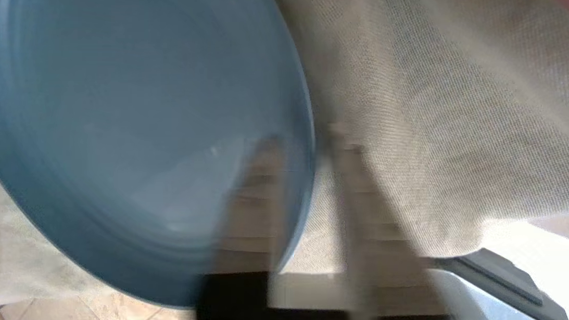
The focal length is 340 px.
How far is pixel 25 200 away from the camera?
181 millimetres

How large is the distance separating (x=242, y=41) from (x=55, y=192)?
143 millimetres

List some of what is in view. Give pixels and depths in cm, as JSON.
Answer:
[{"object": "light-blue plate", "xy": [100, 101], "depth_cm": 17.2}]

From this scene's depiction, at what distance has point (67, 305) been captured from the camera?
1210 mm

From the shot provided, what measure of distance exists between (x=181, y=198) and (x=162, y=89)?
0.060 meters

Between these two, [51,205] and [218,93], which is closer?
[218,93]

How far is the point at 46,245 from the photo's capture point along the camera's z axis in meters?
0.225

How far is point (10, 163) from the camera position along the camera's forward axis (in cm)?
17.7

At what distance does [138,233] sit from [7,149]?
0.082m

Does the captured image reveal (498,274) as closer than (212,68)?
No

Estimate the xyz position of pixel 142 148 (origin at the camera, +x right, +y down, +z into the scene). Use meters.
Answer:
(-0.075, -0.006, 0.177)

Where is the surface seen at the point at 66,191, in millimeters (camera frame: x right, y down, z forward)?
(-125, 18, 190)

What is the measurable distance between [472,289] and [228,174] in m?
0.346

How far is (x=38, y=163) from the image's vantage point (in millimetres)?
185

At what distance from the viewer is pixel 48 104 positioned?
176 millimetres

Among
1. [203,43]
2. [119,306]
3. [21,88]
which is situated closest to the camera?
[203,43]

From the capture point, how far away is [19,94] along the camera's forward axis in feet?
0.565

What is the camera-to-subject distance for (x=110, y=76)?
16.5 cm
